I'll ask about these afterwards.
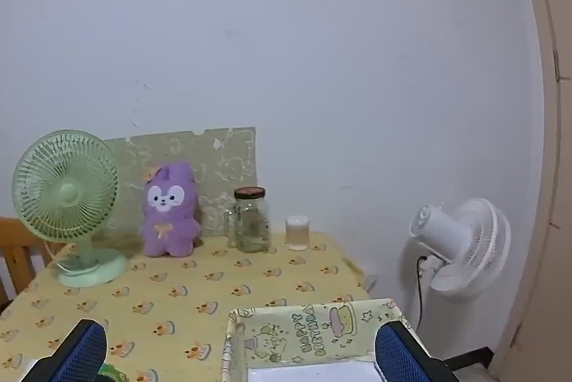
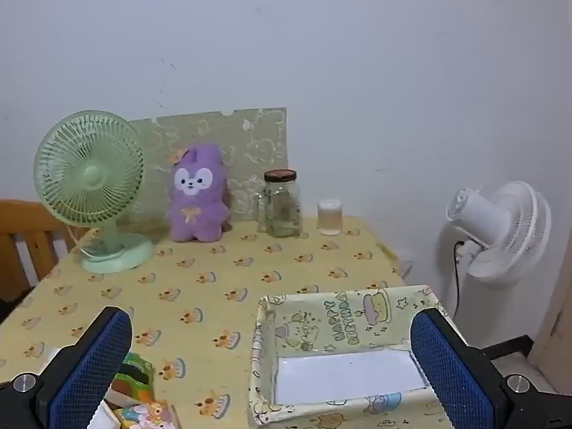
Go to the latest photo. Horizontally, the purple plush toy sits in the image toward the left.
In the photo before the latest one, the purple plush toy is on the left.
